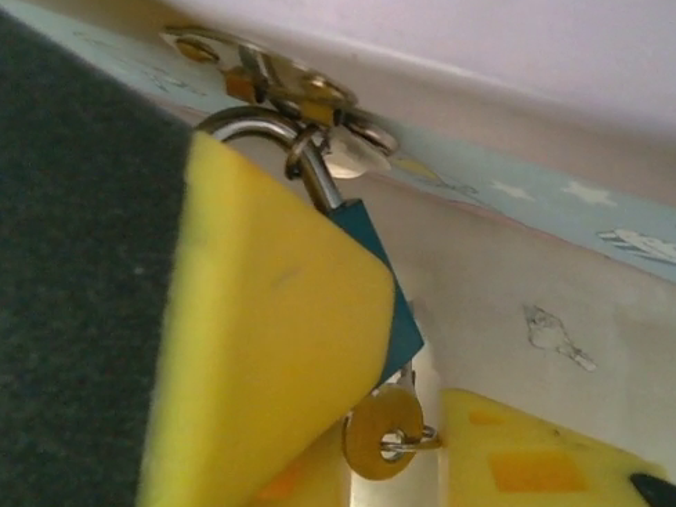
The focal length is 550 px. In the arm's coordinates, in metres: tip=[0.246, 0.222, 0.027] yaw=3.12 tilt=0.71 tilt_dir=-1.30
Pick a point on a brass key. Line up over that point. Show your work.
Brass key: at (382, 434)
Spot straight below the gripper: (396, 416)
Offset right in the picture ~ 0.000 m
Offset up in the picture ~ -0.001 m
Picture right, in the arm's axes = (cos(yaw), sin(yaw)) = (cos(3.12), sin(3.12)) = (-1.000, 0.022)
Picture up, in the arm's axes = (-sin(yaw), cos(yaw)) = (-0.022, -1.000)
Move = offset right * picture right + offset up * picture up = 0.000 * (-1.000, 0.022) + (-0.001) * (-0.022, -1.000) = (0.000, 0.001) m
Goal = tip + move = (0.246, 0.222) + (0.000, 0.001) = (0.246, 0.223) m
Distance to move = sqrt(0.000**2 + 0.001**2) = 0.001 m
Lined up to begin with (within 0.02 m)? 0.001 < 0.02, so yes
